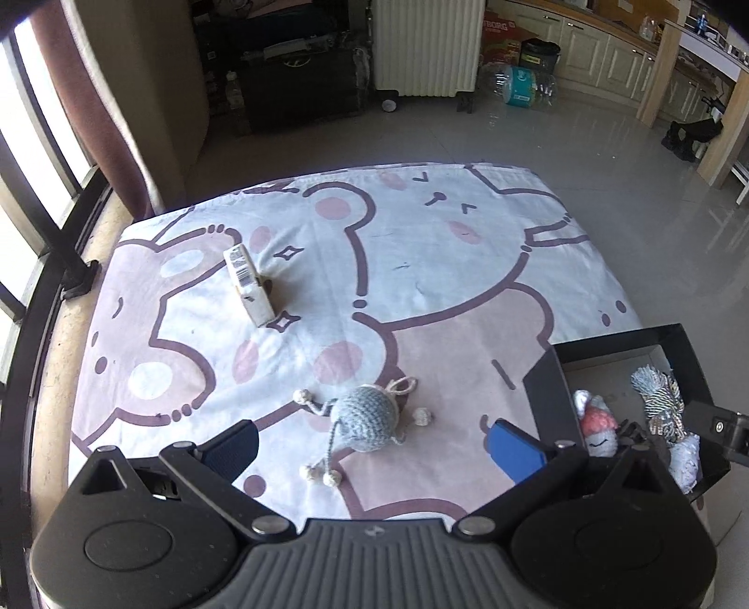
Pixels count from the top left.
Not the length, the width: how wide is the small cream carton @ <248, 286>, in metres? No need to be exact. That'd be about 0.03 metres.
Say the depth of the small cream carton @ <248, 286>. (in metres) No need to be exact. About 0.31 metres from the camera.
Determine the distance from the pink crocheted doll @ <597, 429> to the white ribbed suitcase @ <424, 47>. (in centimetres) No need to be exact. 112 centimetres
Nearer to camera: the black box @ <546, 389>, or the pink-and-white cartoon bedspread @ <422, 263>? I'd say the black box.
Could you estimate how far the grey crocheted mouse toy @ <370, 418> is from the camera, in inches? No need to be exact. Close to 10 inches.
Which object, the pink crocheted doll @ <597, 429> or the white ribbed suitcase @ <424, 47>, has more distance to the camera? The white ribbed suitcase is further.
